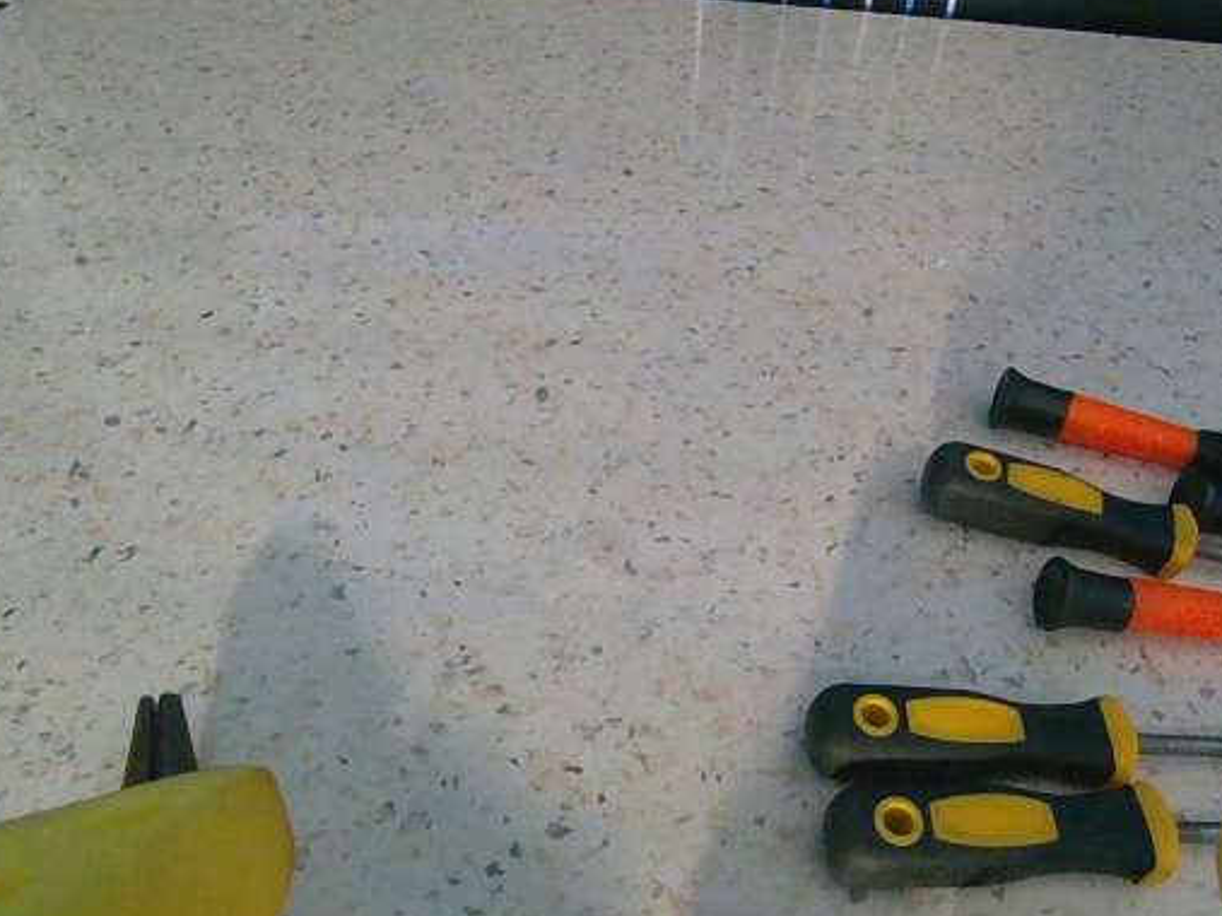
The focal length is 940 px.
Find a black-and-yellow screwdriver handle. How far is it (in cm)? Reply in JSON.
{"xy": [991, 492], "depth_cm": 20.6}
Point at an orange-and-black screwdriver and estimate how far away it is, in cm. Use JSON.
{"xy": [1030, 408], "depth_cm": 22.9}
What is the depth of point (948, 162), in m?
0.325
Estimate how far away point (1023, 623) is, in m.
0.201
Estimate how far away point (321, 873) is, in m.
0.156
